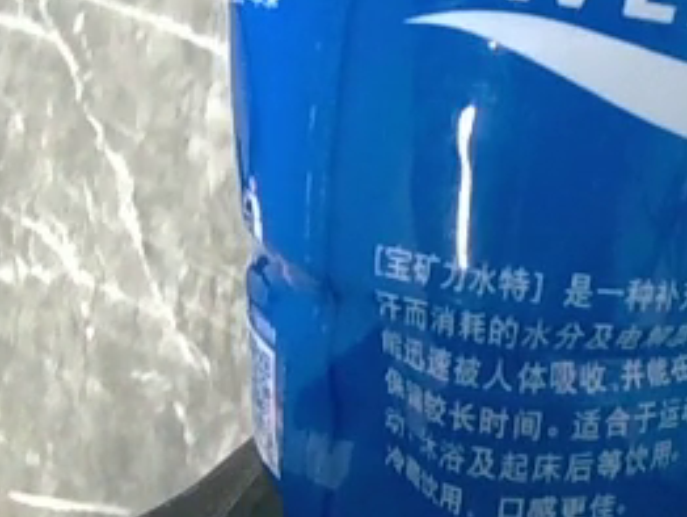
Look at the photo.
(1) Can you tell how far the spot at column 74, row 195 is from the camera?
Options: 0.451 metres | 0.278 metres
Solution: 0.451 metres
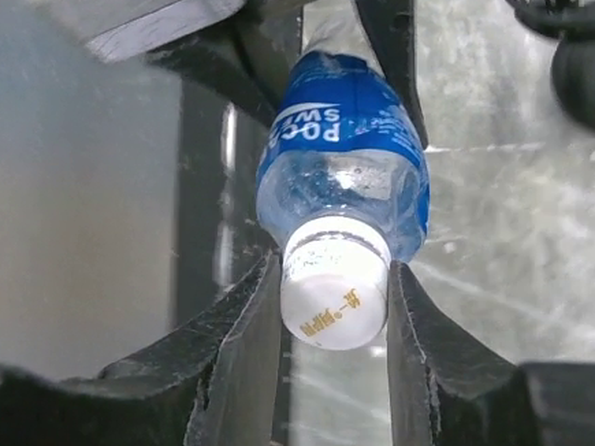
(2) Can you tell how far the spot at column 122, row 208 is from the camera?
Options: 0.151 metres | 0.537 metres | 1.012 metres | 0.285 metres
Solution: 0.537 metres
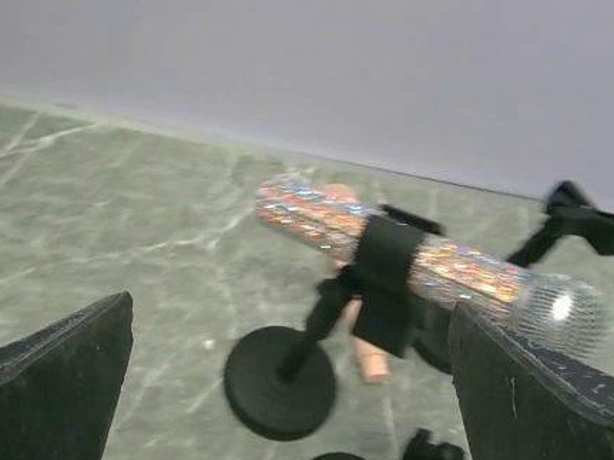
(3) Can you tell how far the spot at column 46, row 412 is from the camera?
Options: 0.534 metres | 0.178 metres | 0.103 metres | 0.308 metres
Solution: 0.103 metres
